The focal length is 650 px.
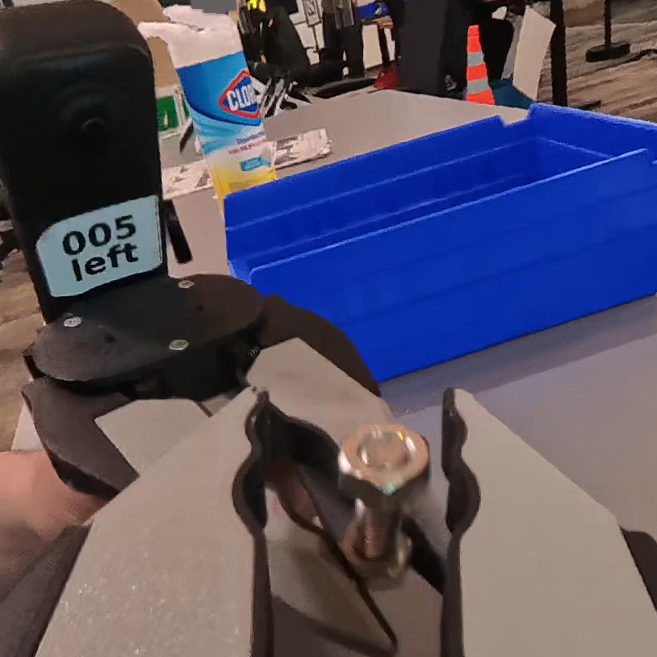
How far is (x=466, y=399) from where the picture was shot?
125 millimetres

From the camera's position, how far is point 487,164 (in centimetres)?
60.2

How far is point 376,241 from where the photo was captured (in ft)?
1.27

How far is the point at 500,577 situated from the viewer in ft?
0.26

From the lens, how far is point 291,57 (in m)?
4.96

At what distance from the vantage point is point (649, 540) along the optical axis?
0.09 m

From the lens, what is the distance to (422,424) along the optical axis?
382 millimetres

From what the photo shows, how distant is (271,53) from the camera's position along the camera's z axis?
493.1 centimetres

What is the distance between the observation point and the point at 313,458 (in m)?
0.18
